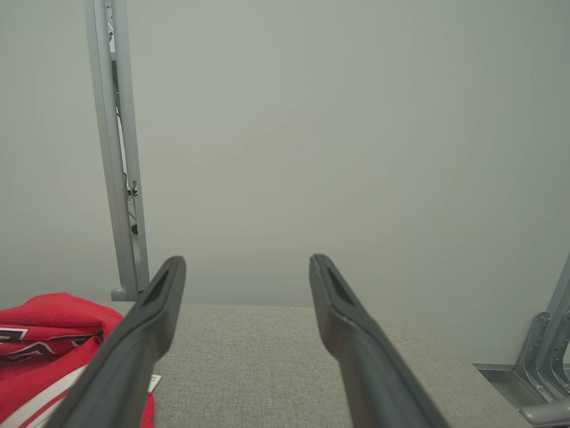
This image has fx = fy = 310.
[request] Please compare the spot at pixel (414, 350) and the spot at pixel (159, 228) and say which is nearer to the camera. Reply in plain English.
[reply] It's the spot at pixel (414, 350).
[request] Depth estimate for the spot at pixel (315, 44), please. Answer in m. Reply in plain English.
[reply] It's 0.597 metres away.
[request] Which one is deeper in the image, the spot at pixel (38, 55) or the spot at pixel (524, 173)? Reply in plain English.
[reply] The spot at pixel (524, 173) is further away.
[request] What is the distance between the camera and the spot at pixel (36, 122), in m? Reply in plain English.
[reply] Roughly 0.572 metres from the viewpoint.
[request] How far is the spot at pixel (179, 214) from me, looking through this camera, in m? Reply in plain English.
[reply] It's 0.654 metres away.
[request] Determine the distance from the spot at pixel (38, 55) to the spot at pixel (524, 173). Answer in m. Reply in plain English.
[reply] 0.996 metres
